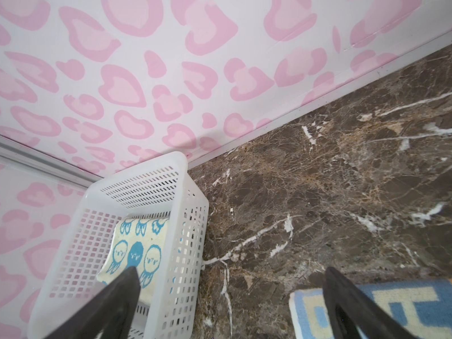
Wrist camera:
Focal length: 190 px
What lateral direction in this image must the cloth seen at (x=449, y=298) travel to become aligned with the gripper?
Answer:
left
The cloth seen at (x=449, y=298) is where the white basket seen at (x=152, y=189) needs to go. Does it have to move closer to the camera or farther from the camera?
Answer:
closer
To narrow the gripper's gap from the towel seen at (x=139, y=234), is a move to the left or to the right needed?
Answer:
left
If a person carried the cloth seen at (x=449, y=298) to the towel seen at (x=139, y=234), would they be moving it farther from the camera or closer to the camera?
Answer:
farther
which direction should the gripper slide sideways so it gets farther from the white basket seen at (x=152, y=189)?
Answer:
right
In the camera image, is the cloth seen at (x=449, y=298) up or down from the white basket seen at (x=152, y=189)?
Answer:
down
